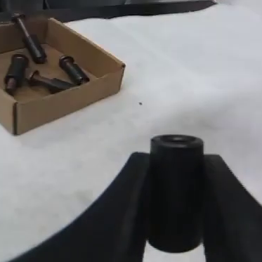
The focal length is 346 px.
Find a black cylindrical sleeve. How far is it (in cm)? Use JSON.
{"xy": [175, 192], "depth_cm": 10.4}
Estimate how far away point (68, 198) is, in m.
0.30
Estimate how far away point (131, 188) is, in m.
0.09
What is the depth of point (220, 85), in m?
0.54
